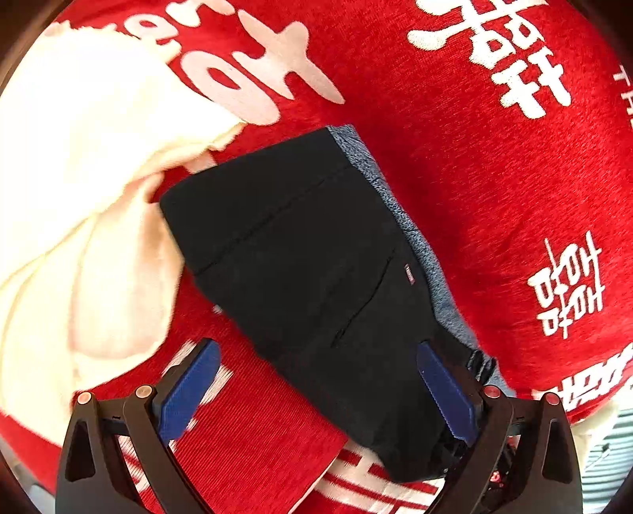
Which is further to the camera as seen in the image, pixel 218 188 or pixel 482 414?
pixel 218 188

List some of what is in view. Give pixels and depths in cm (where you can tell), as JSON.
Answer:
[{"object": "grey patterned strip", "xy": [419, 245], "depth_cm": 22.5}, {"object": "red blanket", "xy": [474, 166]}, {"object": "black pants", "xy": [301, 253]}, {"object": "cream white cloth", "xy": [78, 190]}]

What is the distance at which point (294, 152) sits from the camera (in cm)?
15.7

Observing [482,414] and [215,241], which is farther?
[215,241]

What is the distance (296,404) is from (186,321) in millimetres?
91

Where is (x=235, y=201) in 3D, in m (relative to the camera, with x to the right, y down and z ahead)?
(-0.046, -0.038, 0.128)

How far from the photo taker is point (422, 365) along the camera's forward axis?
9.9 cm

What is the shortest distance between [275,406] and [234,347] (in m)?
0.049

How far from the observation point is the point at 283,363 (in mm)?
139

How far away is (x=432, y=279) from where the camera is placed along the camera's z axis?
0.780ft

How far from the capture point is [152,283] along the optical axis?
0.112 m

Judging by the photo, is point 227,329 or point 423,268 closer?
point 227,329

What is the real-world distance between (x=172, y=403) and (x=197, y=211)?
3.58 inches

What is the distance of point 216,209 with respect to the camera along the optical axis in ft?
0.393

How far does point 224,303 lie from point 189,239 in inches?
1.47

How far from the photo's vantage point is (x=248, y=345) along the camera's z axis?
0.462 ft

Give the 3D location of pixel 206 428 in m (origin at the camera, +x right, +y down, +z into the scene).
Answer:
(-0.066, 0.095, 0.111)

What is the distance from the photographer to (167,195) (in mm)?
103
